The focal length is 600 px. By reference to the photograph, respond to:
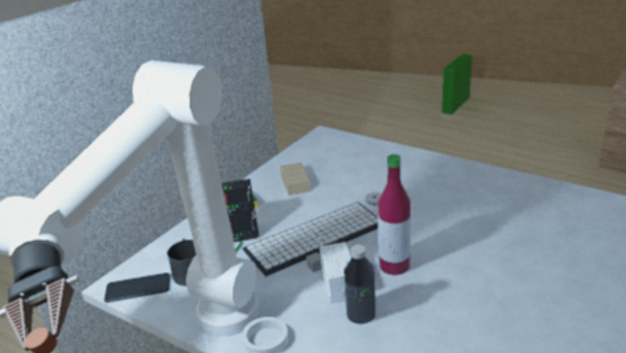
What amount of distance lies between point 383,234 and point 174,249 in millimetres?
510

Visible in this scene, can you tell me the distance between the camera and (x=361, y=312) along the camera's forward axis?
1.275 metres

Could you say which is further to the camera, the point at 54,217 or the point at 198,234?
the point at 198,234

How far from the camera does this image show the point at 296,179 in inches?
70.01

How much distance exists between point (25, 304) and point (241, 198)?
666 mm

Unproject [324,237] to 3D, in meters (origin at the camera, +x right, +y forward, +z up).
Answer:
(0.031, 1.552, -0.158)

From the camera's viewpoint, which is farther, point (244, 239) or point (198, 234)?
point (244, 239)

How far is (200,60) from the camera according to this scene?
6.284 ft

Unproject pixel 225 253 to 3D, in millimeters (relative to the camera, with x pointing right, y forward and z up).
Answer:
(-176, 1230, -156)

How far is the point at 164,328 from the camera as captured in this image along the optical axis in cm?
133.6

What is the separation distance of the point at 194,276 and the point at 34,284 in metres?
0.385

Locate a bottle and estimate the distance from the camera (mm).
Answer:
(394, 222), 1346 mm

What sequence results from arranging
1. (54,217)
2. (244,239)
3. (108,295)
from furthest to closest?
(244,239) → (108,295) → (54,217)

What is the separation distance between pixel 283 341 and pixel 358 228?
1.415ft

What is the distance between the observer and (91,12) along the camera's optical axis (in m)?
1.568

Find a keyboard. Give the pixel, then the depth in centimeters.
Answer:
[309, 238], 155.2 centimeters

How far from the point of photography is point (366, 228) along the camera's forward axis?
5.176ft

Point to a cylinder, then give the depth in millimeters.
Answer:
(41, 343), 851 millimeters

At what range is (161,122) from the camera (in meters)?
1.041

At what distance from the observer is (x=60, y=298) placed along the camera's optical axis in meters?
0.908
